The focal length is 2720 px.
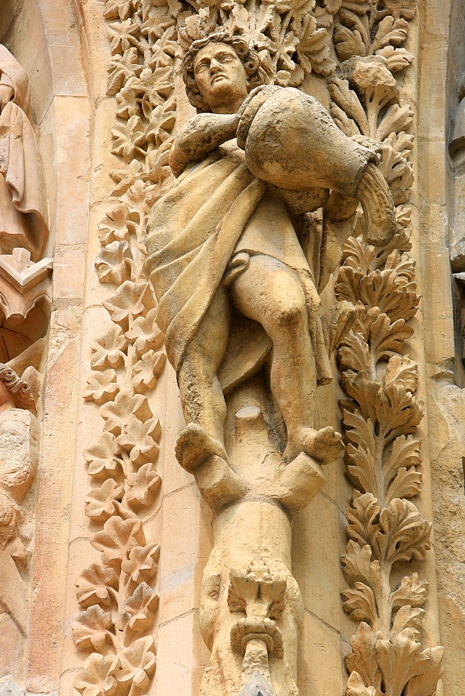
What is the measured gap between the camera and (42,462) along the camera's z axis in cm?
766

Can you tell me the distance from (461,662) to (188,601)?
0.95 m

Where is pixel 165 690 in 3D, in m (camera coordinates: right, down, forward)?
(-0.16, 0.81, 6.46)

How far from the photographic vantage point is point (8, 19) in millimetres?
9951

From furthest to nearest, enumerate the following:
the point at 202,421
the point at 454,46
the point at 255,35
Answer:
the point at 454,46
the point at 255,35
the point at 202,421

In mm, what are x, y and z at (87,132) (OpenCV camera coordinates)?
(-472, -701, 8845)

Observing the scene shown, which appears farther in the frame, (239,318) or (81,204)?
(81,204)

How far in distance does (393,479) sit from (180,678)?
1122mm

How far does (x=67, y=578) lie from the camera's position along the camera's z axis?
729 centimetres

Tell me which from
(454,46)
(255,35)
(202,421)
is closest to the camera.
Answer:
(202,421)

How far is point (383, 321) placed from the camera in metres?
7.72

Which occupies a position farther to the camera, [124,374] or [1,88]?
[1,88]

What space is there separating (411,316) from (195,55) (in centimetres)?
104

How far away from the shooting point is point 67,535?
24.3 feet

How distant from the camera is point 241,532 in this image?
6.44 metres

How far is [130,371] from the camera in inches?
301

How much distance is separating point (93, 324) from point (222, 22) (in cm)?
100

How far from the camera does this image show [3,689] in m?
7.05

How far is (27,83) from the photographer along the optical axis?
921cm

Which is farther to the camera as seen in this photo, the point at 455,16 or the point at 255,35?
the point at 455,16

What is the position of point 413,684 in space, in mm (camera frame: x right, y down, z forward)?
(448, 832, 6721)

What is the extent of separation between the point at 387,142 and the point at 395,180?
0.47ft

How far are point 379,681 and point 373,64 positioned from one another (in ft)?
8.50
